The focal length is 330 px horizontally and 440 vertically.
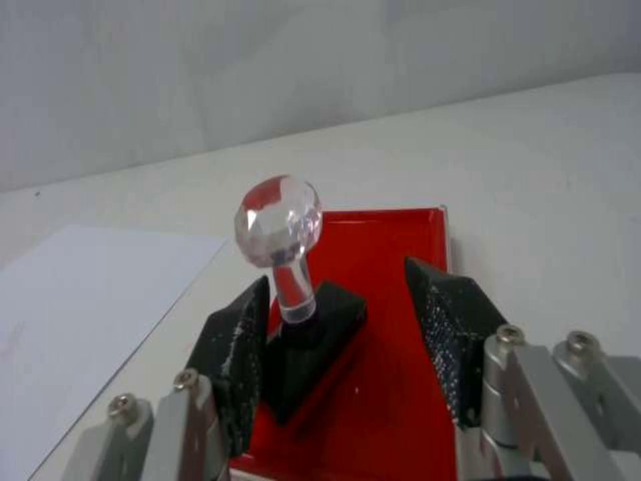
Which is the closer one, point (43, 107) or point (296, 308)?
point (296, 308)

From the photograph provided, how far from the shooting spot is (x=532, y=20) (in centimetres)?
32.3

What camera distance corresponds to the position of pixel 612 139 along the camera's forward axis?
0.252 meters

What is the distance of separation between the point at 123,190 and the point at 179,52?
0.134 m

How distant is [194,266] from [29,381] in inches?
4.00

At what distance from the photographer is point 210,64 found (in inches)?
14.31

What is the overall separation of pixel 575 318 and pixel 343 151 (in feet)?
0.738

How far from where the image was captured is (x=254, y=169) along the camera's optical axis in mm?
340

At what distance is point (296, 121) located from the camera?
0.384 m

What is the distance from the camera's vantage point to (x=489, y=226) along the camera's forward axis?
205mm

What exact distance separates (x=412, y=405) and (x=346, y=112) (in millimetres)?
310

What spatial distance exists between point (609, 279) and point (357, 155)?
20.3cm

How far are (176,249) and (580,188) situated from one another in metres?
0.292

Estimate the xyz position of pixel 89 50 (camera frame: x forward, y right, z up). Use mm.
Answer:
(365, -265, 164)

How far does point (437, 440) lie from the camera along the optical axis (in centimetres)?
9.8

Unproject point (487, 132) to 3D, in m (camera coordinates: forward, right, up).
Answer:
(0.300, 0.155, 0.077)

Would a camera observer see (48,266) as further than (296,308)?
Yes

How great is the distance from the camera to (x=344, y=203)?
0.258m

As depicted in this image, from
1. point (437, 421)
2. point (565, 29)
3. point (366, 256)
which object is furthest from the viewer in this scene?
point (565, 29)

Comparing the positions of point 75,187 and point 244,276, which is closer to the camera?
point 244,276

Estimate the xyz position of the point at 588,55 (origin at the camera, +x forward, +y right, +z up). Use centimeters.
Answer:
(33.3, 27.7, 14.6)

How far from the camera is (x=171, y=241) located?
265mm

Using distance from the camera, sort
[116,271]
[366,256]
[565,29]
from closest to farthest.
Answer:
[366,256], [116,271], [565,29]
